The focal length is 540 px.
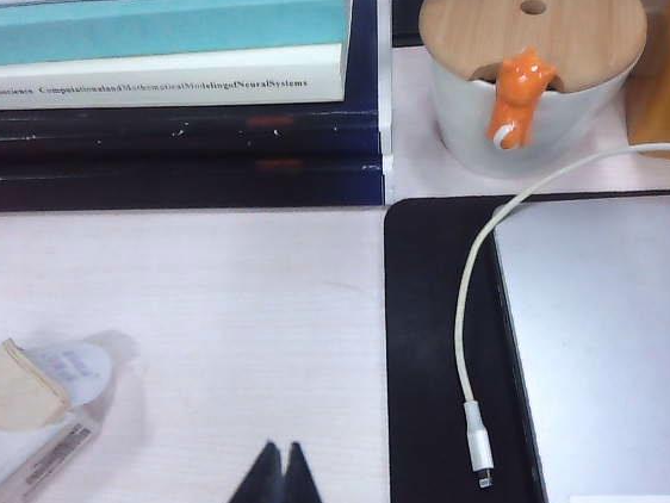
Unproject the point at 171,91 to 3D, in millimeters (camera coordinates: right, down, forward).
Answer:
(-85, -83, 281)

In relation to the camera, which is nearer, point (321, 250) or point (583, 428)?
point (583, 428)

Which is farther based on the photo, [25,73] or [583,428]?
[25,73]

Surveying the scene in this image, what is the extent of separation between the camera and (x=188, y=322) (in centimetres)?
27.4

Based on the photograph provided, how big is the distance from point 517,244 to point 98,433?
0.691ft

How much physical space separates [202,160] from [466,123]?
14.1 cm

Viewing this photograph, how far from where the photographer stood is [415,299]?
267 millimetres

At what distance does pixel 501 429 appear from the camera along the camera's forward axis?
8.98 inches

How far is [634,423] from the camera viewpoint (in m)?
0.21

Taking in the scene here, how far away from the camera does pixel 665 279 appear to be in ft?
0.78

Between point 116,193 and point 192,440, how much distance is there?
0.14 meters

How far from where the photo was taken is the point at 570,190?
0.973ft

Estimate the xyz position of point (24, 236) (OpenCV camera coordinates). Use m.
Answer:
(-0.177, -0.009, 0.311)

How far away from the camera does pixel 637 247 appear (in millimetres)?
248

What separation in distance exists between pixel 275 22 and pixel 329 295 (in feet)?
0.45

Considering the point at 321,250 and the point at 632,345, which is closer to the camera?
the point at 632,345

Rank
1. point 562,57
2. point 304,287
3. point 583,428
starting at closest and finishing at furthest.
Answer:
point 583,428, point 562,57, point 304,287

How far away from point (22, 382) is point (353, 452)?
143 mm

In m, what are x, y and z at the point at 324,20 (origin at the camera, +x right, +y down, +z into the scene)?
(-0.005, -0.110, 0.259)

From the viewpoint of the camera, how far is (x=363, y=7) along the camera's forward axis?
1.057 ft

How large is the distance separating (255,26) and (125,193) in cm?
11.7

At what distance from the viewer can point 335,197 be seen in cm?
29.6

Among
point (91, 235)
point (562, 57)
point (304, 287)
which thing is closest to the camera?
point (562, 57)
